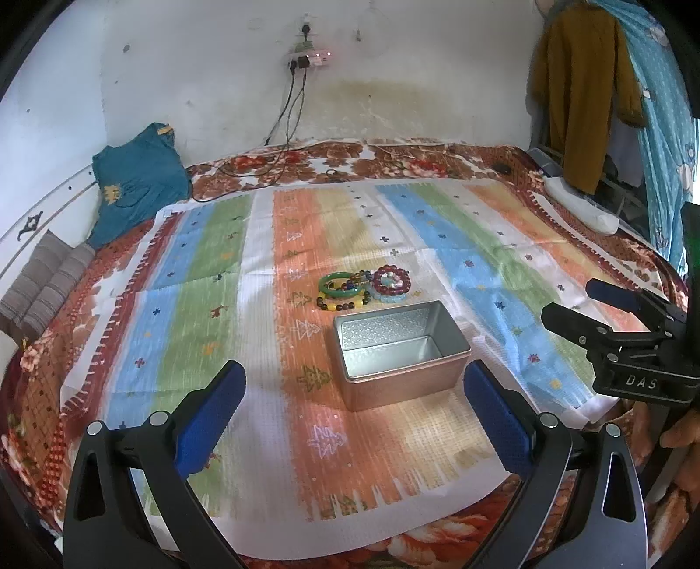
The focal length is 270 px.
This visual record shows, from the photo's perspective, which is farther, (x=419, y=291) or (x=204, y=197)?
(x=204, y=197)

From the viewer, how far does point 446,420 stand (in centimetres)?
26.5

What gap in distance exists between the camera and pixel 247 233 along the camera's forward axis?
568 millimetres

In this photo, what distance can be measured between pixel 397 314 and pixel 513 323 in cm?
21.5

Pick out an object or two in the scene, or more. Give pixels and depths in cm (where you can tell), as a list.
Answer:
- dark red bead bracelet (392,280)
- striped cushion (44,280)
- teal garment (136,184): 65.8 cm
- green bangle (341,285)
- striped cloth (197,315): 38.3 cm

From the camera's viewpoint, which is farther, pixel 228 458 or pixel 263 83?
pixel 263 83

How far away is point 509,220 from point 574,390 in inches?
21.89

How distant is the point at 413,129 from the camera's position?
3.346 ft

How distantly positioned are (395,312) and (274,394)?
0.583 feet

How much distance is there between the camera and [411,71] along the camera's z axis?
2.736 feet

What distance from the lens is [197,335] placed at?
0.352 m

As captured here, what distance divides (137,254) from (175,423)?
69.8cm

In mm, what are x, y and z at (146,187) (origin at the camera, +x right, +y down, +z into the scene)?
(-705, -342, 660)

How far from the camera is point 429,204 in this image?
718 millimetres

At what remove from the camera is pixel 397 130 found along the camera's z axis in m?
1.018

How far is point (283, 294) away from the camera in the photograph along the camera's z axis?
42.9cm

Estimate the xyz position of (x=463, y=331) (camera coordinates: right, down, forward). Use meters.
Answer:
(0.158, 0.061, 0.364)

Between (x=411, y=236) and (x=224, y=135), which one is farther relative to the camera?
(x=224, y=135)
